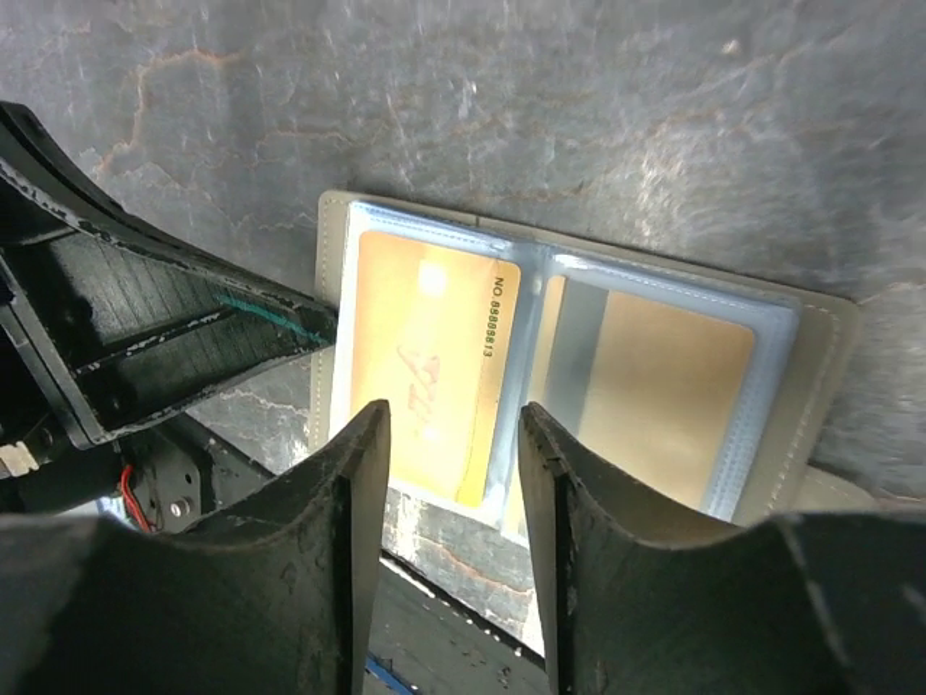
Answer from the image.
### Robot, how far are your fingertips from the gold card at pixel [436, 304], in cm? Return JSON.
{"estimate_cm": 4.0}

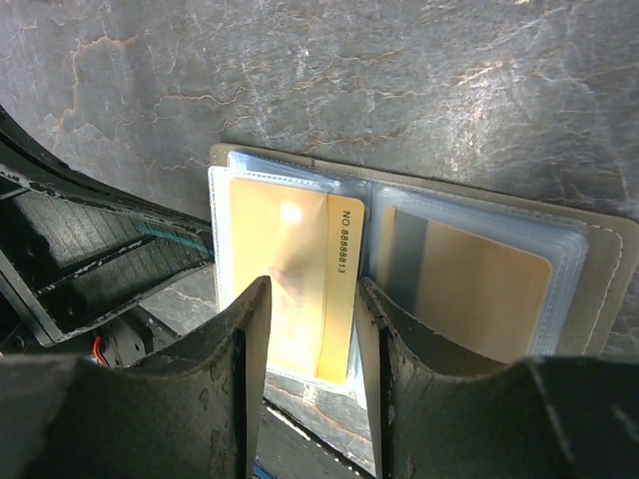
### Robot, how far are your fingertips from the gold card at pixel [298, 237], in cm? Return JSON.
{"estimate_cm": 2.0}

